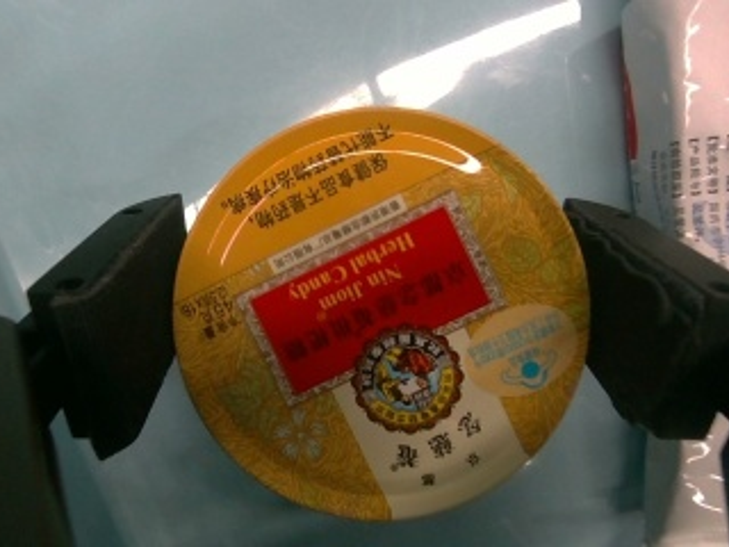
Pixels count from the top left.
required jaw opening for the round yellow candy tin (mm) = 65
the round yellow candy tin range from camera (mm) = 76
